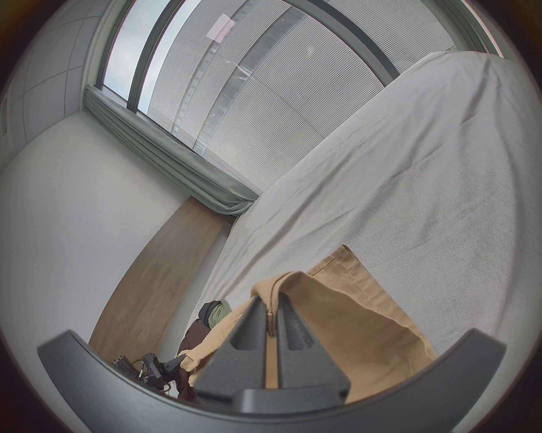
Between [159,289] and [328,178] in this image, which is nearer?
[328,178]

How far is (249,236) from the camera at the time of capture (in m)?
0.74

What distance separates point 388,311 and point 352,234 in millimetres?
152

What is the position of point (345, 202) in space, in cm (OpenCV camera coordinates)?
(17.9, -3.4, 32.4)

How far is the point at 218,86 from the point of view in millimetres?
793

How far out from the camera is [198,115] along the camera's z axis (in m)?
0.95

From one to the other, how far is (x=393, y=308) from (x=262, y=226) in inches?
23.63

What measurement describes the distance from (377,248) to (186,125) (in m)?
1.46

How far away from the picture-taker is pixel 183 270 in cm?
86.9

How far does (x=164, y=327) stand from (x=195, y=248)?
1.902ft

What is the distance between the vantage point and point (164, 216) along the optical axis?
3.263 ft

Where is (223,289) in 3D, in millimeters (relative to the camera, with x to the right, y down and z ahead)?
(-201, 314, 575)

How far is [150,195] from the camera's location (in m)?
1.00

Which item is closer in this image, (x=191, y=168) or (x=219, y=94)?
(x=219, y=94)

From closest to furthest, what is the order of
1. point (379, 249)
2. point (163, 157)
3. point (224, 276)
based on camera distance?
point (379, 249), point (224, 276), point (163, 157)

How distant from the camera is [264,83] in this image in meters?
0.75

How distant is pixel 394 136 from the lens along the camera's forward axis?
291 mm

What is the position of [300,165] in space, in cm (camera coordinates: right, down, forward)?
(17.8, -30.7, 84.5)

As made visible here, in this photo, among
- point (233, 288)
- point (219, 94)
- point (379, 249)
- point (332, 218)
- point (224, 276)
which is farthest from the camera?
point (219, 94)

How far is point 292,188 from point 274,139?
1.681ft

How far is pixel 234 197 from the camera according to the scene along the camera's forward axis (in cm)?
121.4

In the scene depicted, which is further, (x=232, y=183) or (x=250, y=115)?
(x=232, y=183)

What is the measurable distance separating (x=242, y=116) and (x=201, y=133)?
0.40 metres
